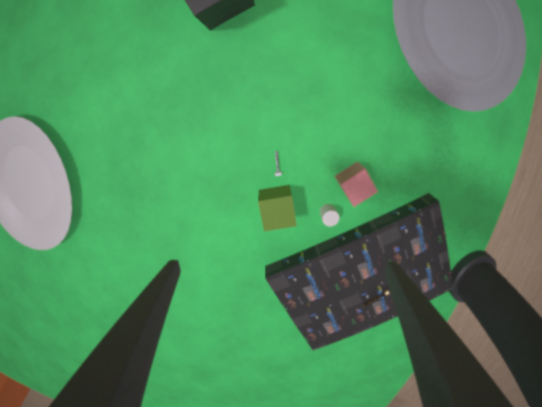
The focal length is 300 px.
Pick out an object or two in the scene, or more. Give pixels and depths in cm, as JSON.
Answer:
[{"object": "book", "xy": [356, 272], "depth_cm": 34.3}, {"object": "bolt", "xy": [277, 165], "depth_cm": 31.3}, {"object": "cap", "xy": [329, 214], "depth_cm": 31.9}, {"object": "cube", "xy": [276, 207], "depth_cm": 30.0}, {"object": "plate", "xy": [459, 31], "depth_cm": 25.1}]

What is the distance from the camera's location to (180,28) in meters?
0.260

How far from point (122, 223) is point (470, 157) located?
453 mm

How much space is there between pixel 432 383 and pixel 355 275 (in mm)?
290

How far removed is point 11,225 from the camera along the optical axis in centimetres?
33.0

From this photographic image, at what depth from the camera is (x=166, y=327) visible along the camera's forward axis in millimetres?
412

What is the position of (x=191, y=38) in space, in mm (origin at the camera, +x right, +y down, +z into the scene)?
(-83, -168, 264)

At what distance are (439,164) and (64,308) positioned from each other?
0.618 meters

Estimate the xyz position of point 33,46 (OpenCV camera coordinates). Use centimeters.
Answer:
(-30.3, -19.4, 25.1)

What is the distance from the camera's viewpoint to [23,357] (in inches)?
19.14

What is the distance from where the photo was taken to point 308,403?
505 millimetres

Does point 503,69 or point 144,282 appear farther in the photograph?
point 144,282

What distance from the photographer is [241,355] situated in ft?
1.433

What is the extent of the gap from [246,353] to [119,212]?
0.290 metres

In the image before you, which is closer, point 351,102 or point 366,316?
point 351,102

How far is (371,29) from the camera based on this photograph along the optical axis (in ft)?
0.856

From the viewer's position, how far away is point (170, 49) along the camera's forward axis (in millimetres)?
268

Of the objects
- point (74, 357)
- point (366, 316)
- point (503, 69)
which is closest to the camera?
point (503, 69)
